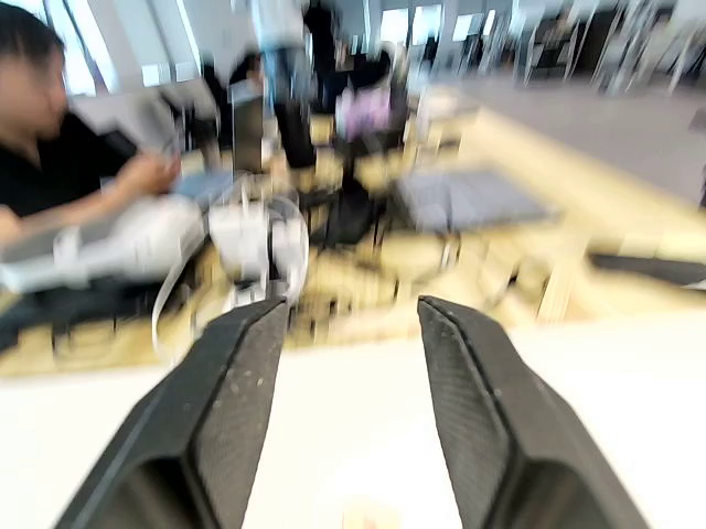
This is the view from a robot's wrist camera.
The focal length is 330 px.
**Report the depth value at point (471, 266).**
47.5 cm

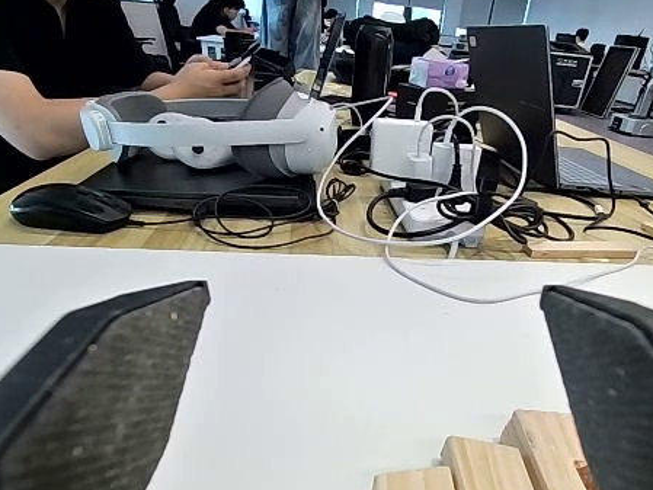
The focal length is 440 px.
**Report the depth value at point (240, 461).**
21.3 cm

